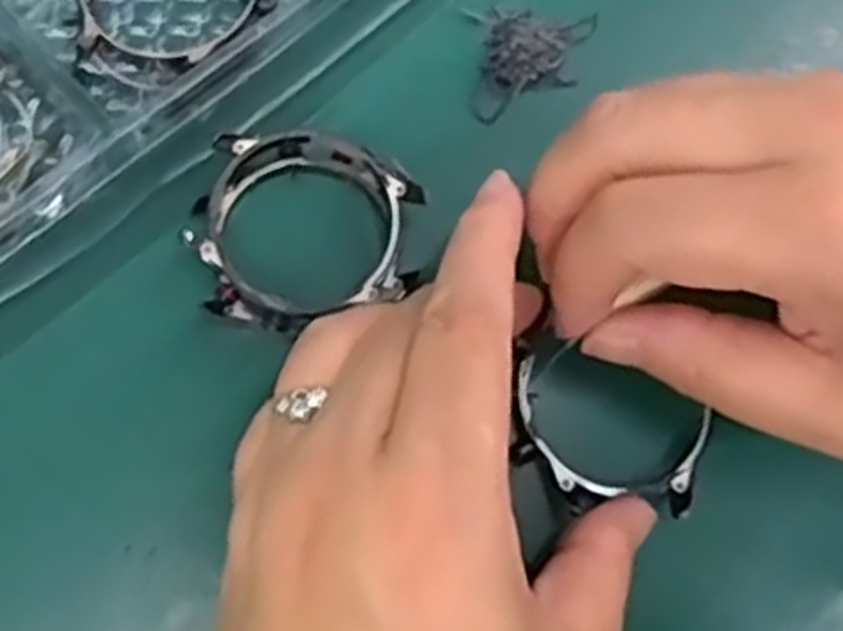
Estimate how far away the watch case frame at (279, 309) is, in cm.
25.5
